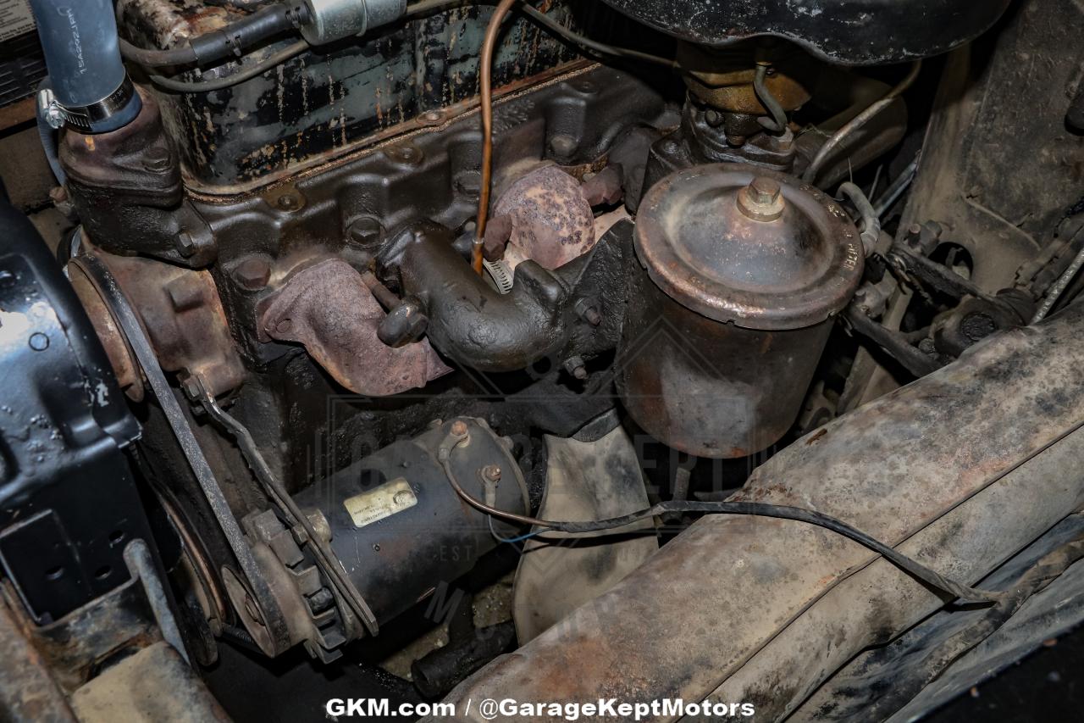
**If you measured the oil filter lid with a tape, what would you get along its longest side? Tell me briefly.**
It's about 12.4cm long.

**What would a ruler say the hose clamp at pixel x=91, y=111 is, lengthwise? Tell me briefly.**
It measures roughly 5.4cm.

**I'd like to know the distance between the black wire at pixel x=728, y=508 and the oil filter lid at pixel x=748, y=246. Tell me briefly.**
Just about 14.2cm.

